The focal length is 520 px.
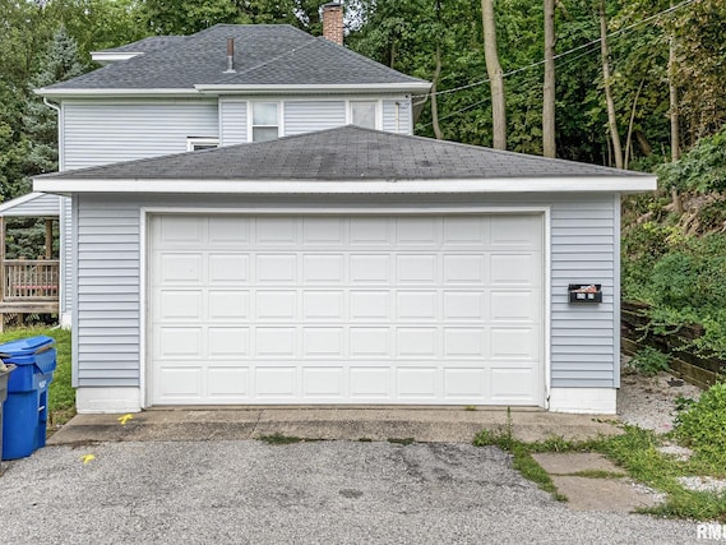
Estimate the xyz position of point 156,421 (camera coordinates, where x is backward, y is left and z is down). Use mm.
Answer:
(-5423, 2158, 1557)

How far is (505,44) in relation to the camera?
20.1 m

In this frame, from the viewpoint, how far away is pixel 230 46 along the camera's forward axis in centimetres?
1291

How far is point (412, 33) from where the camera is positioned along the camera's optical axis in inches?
740

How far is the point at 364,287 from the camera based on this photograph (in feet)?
19.5

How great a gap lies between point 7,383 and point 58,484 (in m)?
0.96

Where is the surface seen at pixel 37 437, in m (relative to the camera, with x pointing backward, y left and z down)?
(-4.68, 2.95, 1.49)

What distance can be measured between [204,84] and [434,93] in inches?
412

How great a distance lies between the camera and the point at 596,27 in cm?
1766

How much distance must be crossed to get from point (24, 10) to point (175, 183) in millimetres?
28244

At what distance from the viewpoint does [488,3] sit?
13.4 metres

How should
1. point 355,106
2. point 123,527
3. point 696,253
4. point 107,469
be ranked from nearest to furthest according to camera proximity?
1. point 123,527
2. point 107,469
3. point 696,253
4. point 355,106

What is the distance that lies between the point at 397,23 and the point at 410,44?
150 cm

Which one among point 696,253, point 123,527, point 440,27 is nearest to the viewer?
point 123,527

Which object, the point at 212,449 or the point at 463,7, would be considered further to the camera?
the point at 463,7

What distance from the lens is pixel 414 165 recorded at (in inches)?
234

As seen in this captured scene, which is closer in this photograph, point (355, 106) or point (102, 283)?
point (102, 283)

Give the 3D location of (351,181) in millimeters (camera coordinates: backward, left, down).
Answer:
(-5506, 122, -951)

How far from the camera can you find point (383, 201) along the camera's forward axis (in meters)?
5.83

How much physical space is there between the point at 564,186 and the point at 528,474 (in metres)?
2.91

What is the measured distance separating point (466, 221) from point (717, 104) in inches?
225

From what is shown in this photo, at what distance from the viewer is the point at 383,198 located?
228 inches

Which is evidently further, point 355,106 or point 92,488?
point 355,106
